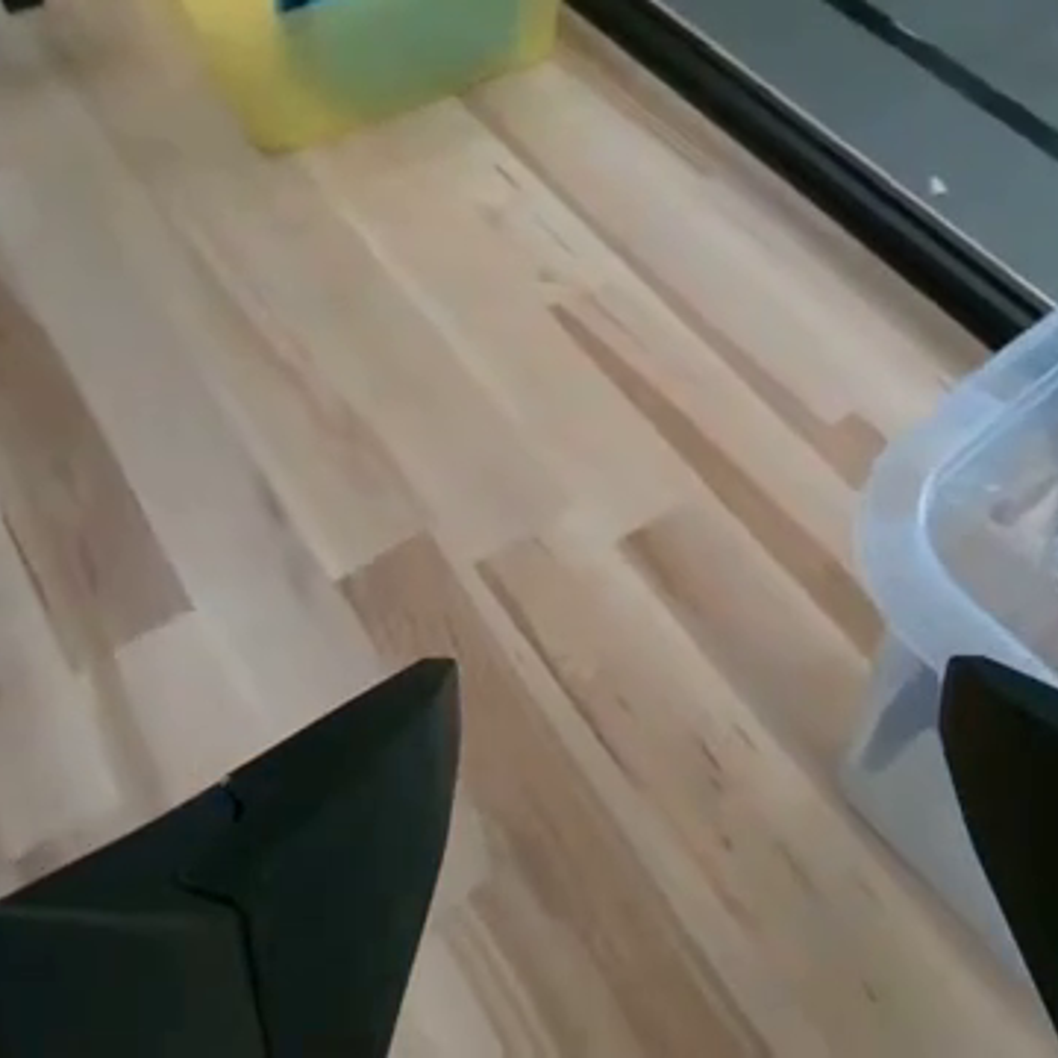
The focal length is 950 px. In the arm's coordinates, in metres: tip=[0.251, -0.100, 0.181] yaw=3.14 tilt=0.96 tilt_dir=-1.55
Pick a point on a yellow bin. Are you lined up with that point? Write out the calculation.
Yellow bin: at (330, 63)
Going straight down, the gripper lands at: (687, 977)
Offset right in the picture: about -0.152 m
Offset up in the picture: about 0.377 m
Picture right, in the arm's axes = (cos(yaw), sin(yaw)) = (cos(3.14), sin(3.14)) = (-1.000, 0.002)
Picture up, in the arm's axes = (-sin(yaw), cos(yaw)) = (-0.002, -1.000)
Move = offset right * picture right + offset up * picture up = -0.152 * (-1.000, 0.002) + 0.377 * (-0.002, -1.000) = (0.151, -0.377) m
New position = tip + move = (0.251, -0.100) + (0.151, -0.377) = (0.402, -0.477) m
Distance to move = sqrt(0.151^2 + (-0.377)^2) = 0.406 m
Lined up (within 0.02 m)? 0.406 >= 0.02, so no
